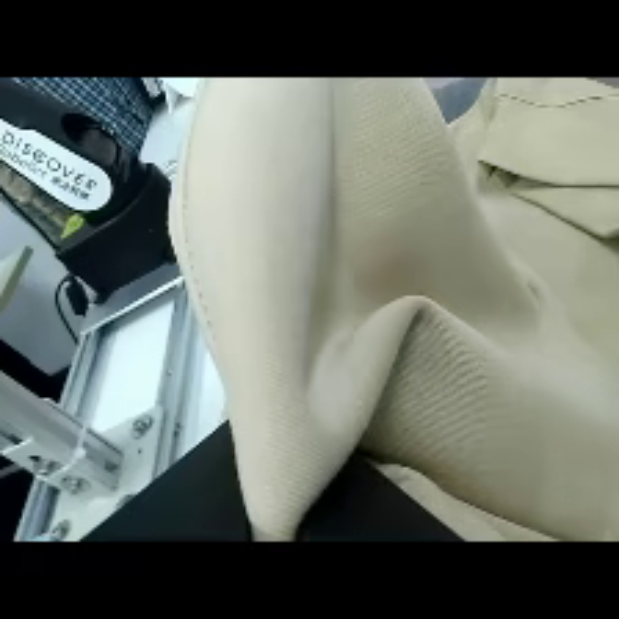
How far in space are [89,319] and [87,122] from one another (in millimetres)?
212

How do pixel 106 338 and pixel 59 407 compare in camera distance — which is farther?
pixel 106 338

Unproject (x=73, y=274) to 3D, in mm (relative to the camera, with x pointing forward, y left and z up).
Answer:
(696, 215, 75)

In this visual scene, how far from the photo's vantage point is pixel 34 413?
456 millimetres

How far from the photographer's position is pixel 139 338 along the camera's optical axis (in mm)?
643

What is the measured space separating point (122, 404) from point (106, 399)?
33 mm

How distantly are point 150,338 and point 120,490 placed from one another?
17.9 cm

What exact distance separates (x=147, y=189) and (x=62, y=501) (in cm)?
31.7

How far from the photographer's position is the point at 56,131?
0.57 meters

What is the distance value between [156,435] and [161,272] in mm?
222

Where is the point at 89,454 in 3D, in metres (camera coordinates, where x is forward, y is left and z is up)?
(0.489, 0.138, -0.086)

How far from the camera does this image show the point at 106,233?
0.64m

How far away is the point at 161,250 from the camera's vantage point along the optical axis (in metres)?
0.67

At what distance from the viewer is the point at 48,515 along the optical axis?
1.772 feet

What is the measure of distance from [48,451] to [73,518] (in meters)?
0.07

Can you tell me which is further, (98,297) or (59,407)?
(98,297)

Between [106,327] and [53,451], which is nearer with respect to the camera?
[53,451]

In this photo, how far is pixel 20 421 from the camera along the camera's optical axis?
450mm

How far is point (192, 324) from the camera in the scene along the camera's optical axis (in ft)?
1.95

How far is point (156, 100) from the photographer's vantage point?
119.5 centimetres

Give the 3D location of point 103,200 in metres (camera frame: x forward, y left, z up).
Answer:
(0.624, 0.162, 0.140)
